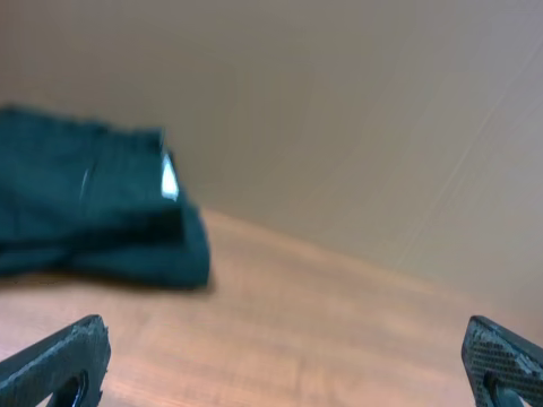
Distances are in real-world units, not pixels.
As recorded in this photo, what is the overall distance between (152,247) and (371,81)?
383 mm

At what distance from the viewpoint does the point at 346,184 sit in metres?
0.607

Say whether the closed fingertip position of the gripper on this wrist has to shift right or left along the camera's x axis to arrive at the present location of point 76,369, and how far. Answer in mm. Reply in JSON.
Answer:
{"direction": "left", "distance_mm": 47}

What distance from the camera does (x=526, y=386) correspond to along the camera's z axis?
69 mm

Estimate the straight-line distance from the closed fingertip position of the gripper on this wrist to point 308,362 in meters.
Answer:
0.330

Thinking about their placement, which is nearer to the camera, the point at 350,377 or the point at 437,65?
the point at 350,377

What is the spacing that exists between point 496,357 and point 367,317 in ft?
1.499

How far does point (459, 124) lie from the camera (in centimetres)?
54.9

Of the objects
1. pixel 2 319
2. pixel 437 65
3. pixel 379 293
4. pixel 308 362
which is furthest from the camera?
pixel 379 293

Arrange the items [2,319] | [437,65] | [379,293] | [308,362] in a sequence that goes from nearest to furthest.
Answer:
[2,319] < [308,362] < [437,65] < [379,293]

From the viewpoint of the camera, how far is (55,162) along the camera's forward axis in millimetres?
458

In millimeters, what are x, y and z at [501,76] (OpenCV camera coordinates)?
(335, -185, 515)

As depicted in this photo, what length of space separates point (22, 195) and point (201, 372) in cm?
25.3

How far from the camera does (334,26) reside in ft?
1.686

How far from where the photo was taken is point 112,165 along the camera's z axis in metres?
0.509

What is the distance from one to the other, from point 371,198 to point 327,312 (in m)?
0.218

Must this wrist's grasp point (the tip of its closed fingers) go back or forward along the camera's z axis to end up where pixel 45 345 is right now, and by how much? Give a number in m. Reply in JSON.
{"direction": "back", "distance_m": 0.019}

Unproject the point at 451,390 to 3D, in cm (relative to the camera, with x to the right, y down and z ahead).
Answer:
(21.7, 22.5, 42.6)

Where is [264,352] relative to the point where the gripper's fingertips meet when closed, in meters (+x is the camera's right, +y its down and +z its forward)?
(-0.011, 0.123, 0.291)

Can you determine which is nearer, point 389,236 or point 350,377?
point 350,377

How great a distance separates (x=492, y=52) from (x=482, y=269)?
1.227ft

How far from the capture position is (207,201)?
640 millimetres

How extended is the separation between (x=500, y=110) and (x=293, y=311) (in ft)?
1.402

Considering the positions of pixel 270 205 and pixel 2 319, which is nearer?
pixel 2 319

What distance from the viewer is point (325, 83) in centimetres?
54.6

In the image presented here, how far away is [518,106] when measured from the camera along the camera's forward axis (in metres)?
0.529

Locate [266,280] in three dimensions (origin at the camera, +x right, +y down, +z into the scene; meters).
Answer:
(-0.006, 0.108, 0.511)
